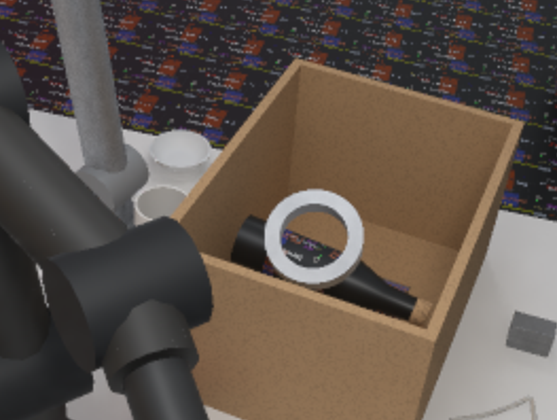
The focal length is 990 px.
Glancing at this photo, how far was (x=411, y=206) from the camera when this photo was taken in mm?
1337

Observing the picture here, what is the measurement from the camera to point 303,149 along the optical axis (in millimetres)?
1352

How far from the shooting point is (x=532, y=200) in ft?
8.980

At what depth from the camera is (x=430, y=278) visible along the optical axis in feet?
4.273

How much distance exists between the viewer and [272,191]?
1327mm

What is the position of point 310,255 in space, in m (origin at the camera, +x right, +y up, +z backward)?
(0.036, -0.051, -1.107)

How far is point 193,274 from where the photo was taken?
0.746 metres

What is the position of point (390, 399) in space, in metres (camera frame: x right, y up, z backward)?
(0.113, -0.191, -0.990)

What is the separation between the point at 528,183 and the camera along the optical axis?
2.795m

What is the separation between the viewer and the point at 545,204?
2.727 metres

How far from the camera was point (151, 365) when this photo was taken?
0.709m
